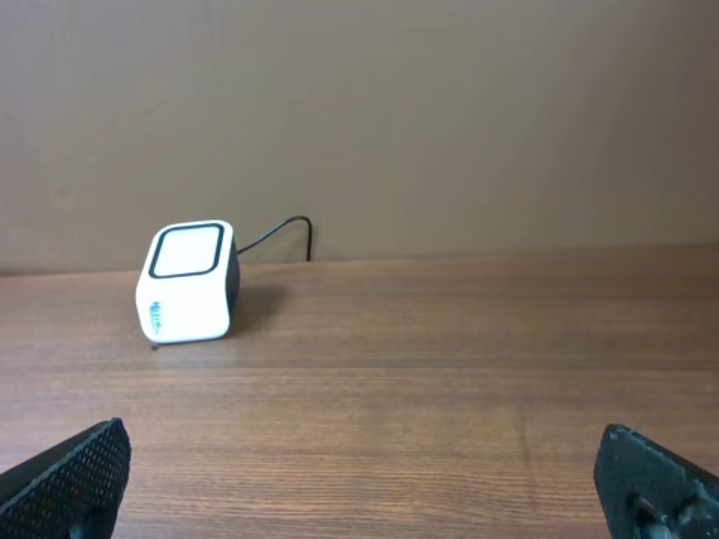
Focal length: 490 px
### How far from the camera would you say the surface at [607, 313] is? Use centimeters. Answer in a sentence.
Measured from the camera, the surface at [607, 313] is 46.9 centimeters away.

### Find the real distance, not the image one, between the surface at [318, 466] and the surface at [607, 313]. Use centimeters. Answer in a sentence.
Measured point to point, the surface at [318, 466] and the surface at [607, 313] are 31.6 centimeters apart.

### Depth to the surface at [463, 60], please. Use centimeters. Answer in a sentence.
Relative to the camera, the surface at [463, 60] sits at a depth of 52.2 centimeters.

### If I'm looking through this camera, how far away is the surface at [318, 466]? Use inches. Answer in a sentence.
The range from the camera to the surface at [318, 466] is 13.0 inches.

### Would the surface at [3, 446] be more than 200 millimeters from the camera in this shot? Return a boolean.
true

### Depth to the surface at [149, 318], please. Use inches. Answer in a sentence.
From where the picture was taken, the surface at [149, 318] is about 18.8 inches away.

